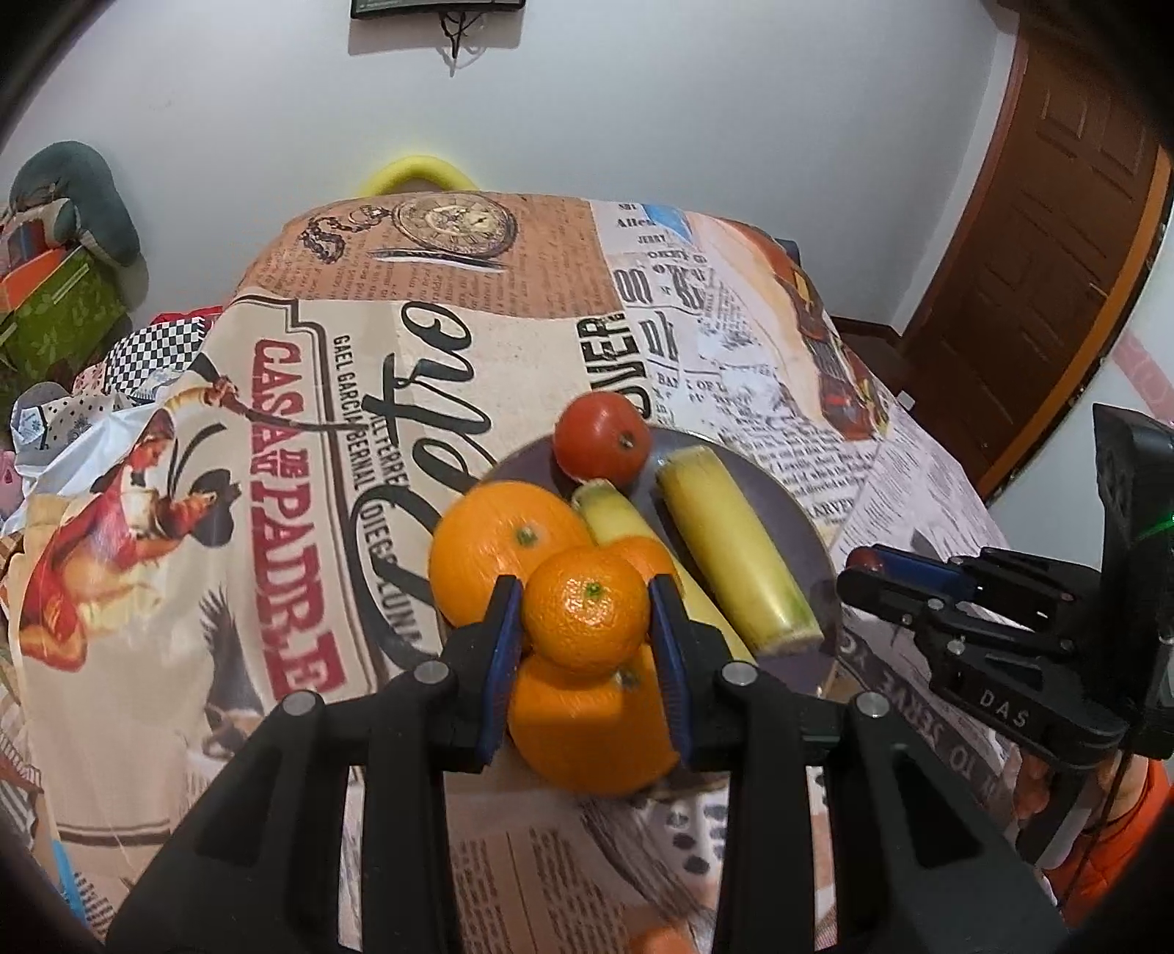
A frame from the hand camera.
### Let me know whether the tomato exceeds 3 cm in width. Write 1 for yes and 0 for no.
1

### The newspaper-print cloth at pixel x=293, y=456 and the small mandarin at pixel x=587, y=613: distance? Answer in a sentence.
It's about 22.2 cm.

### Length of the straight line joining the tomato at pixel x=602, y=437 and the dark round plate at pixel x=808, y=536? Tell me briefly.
Roughly 12.4 cm in a straight line.

